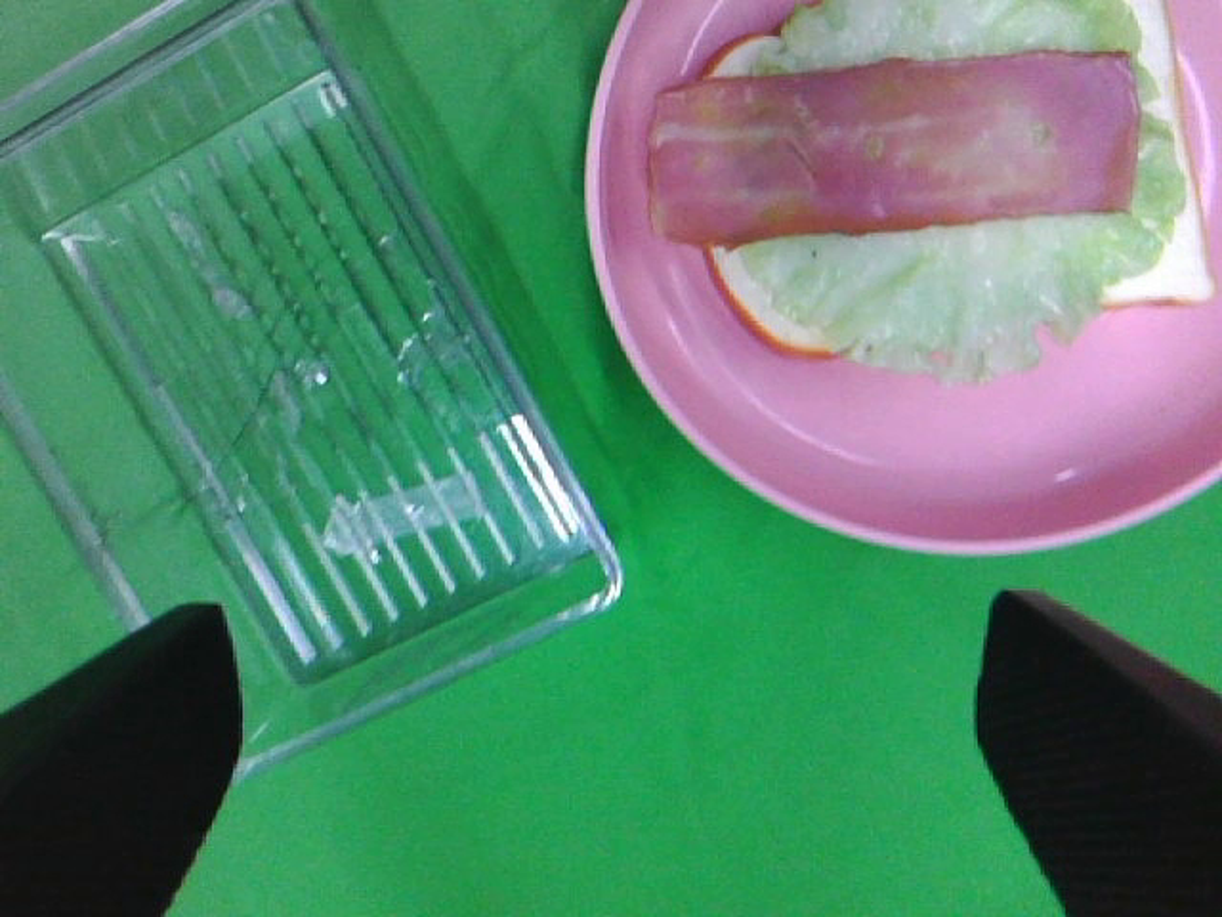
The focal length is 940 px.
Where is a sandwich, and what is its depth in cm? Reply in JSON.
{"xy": [919, 186], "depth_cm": 24.9}
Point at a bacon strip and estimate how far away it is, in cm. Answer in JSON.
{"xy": [888, 144], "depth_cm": 24.8}
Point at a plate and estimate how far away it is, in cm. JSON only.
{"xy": [1058, 453], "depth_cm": 28.0}
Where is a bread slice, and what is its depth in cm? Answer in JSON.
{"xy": [1180, 277], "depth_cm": 25.9}
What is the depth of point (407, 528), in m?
0.307
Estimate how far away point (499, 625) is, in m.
0.311
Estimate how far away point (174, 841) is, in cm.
10.4
